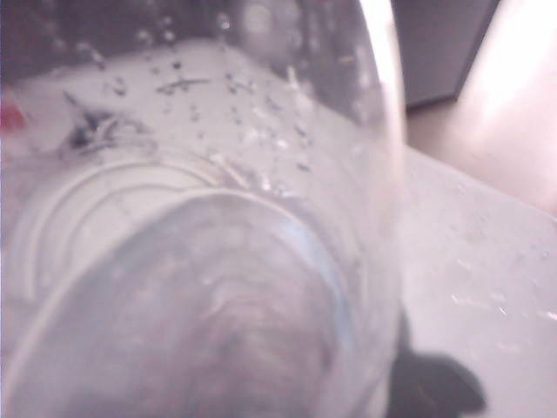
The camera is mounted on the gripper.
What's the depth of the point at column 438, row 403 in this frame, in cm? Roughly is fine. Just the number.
22

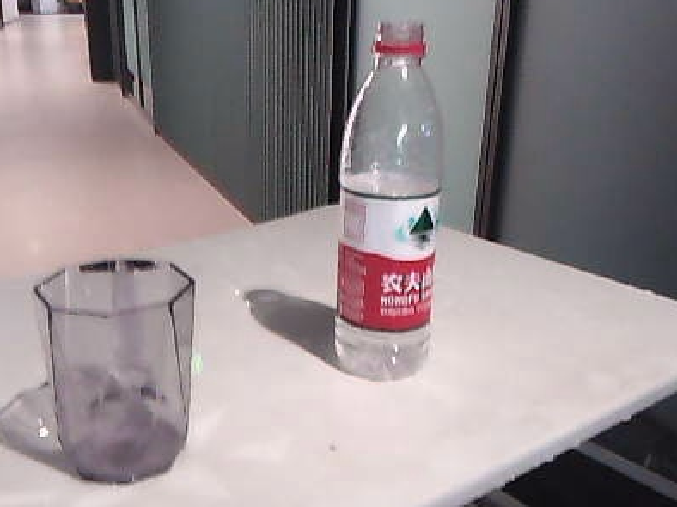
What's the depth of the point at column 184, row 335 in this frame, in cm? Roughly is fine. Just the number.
40

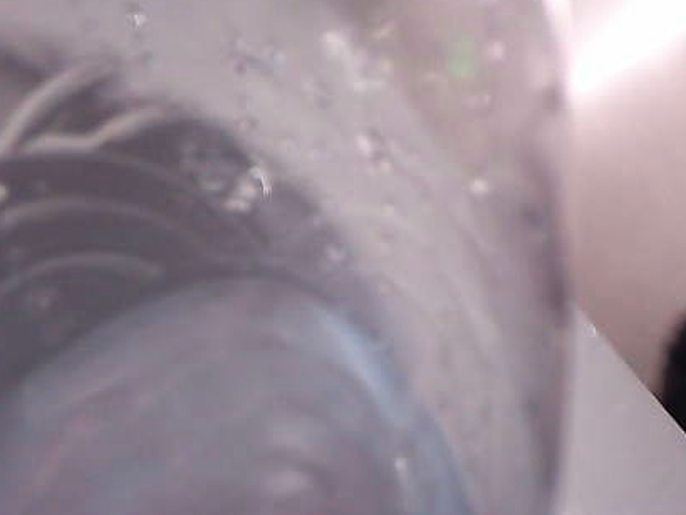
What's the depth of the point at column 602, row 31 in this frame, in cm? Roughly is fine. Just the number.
256

